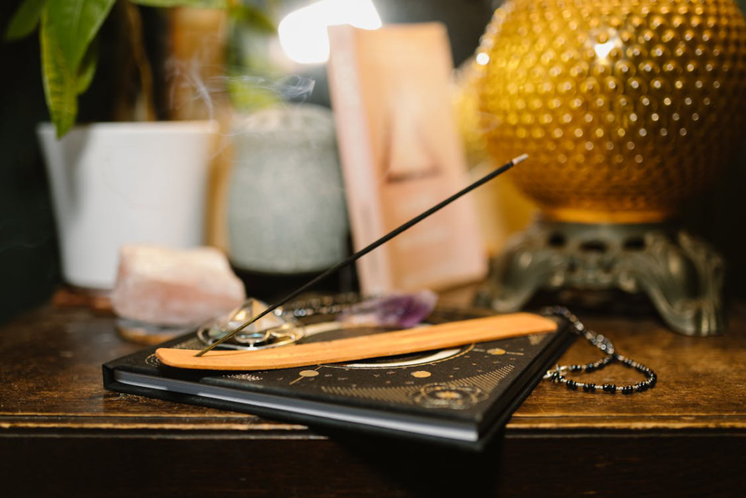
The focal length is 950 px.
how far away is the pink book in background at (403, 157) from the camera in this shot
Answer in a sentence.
In camera coordinates, the pink book in background at (403, 157) has a depth of 76.2 cm.
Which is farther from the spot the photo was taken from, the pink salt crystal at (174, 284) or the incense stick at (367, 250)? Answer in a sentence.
Of the pair the pink salt crystal at (174, 284) and the incense stick at (367, 250), the one farther out is the pink salt crystal.
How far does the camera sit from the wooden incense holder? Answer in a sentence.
The distance between the lens and the wooden incense holder is 55.0 cm.
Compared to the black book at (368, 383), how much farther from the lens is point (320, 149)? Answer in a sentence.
The range offset of point (320, 149) beyond the black book at (368, 383) is 26.7 cm.
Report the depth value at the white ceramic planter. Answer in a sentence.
The white ceramic planter appears at a camera distance of 71.4 cm.
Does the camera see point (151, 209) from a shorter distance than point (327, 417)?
no
